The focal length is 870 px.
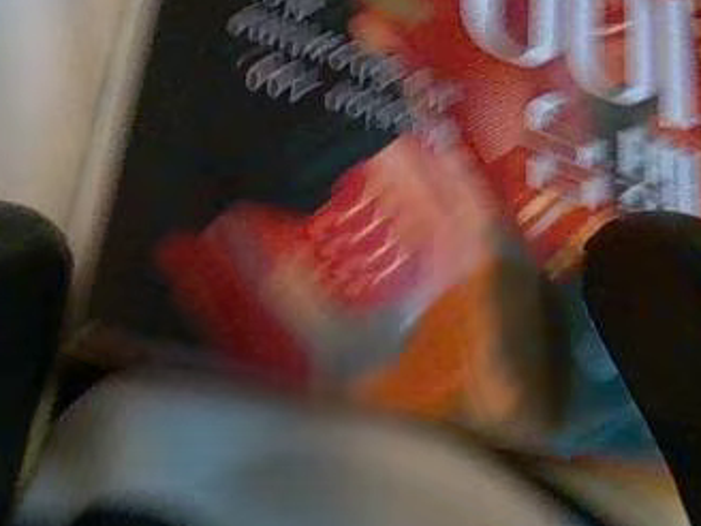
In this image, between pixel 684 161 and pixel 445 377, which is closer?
pixel 445 377

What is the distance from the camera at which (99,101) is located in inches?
4.11

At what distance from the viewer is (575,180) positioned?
12.2 centimetres

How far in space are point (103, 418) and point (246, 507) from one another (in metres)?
0.02

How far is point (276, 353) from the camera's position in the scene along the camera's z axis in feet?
0.32

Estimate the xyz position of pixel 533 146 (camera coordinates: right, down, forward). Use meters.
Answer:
(0.025, -0.016, 0.120)

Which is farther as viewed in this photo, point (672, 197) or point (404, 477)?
point (672, 197)

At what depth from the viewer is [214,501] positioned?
0.09 m

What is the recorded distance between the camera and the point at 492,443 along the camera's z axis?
4.24 inches

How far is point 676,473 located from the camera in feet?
0.31

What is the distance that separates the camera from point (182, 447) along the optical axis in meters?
0.09

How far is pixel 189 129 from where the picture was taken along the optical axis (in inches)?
3.91

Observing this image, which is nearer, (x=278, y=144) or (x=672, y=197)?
(x=278, y=144)

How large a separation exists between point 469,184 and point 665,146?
3.7 centimetres

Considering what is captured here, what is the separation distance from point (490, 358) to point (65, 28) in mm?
67

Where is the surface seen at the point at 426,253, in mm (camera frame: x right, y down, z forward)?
(9, -1, 108)

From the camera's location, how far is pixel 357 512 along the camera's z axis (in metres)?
0.10

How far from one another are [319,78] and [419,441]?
0.147ft

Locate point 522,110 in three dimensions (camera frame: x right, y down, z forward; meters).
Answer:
(0.023, -0.021, 0.121)

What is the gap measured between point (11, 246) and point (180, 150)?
24 millimetres
